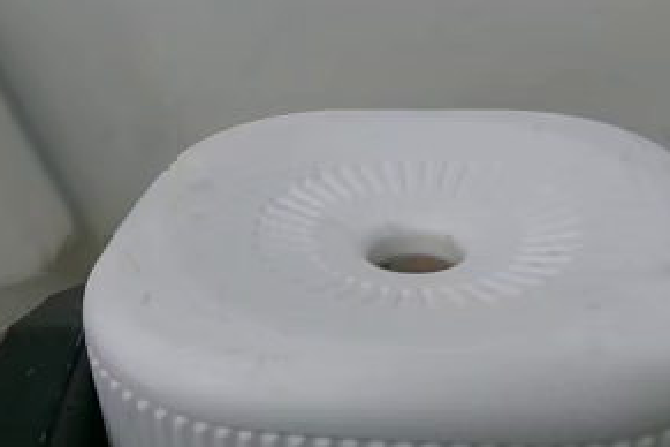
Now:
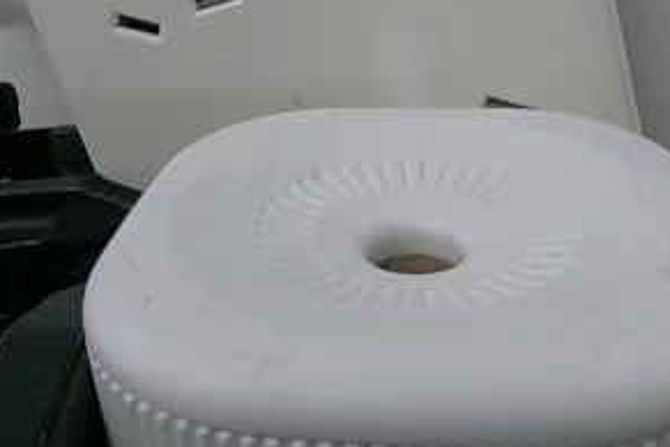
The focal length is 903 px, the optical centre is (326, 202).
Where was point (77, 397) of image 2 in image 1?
on the gripper
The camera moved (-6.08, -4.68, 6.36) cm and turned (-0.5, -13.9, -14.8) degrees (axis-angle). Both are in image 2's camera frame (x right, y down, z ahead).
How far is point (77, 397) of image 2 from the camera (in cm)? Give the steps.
Match in image 1: it moves with the camera, so can't triangulate
Depth by eye ≈ 7.2 cm
